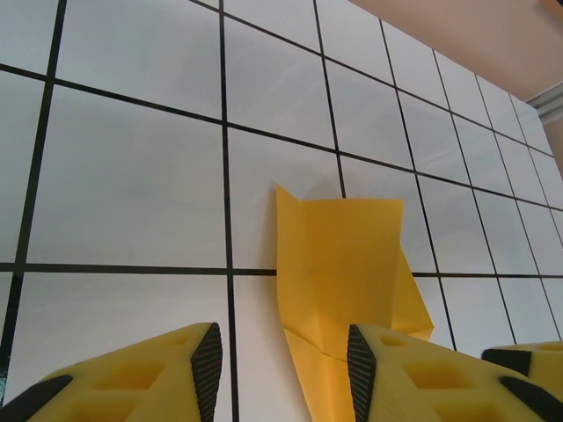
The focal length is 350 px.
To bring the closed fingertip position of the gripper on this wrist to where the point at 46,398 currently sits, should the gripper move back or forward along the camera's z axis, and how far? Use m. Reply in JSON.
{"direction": "back", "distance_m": 0.035}

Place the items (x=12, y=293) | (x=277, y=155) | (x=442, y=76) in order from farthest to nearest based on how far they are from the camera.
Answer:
(x=442, y=76) → (x=277, y=155) → (x=12, y=293)

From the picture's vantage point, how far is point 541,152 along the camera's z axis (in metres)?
0.554

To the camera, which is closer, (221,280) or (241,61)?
(221,280)

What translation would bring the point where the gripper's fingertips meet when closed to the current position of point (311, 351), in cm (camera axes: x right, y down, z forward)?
(1.8, 5.0, 11.8)

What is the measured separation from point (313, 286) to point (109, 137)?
15.1 cm

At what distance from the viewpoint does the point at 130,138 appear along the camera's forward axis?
196mm

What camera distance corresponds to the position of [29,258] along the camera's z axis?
6.01 inches

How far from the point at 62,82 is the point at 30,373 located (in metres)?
0.144

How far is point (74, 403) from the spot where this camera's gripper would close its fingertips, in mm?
51

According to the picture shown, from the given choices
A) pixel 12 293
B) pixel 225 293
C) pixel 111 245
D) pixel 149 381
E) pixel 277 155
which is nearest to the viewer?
pixel 149 381

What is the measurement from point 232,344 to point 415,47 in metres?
0.414

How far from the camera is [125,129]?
7.69 inches

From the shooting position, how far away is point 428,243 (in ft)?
1.028

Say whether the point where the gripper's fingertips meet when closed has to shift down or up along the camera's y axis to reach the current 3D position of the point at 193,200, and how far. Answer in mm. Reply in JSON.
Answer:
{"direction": "up", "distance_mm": 41}

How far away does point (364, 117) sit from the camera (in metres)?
0.323

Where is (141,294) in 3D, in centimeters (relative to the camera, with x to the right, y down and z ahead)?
(-6.9, 4.0, 17.3)

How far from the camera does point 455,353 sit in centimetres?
7.3

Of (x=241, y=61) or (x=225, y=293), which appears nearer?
(x=225, y=293)

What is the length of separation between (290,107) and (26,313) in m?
0.213

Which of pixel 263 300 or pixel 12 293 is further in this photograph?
pixel 263 300

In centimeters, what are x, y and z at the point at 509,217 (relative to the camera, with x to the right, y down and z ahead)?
(27.9, 0.6, 41.8)

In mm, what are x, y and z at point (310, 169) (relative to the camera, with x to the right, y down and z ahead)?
(23, -33, 263)

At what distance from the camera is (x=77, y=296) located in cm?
15.8

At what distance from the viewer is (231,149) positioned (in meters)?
0.230

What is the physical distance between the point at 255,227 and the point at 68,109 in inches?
4.80

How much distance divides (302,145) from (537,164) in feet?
1.495
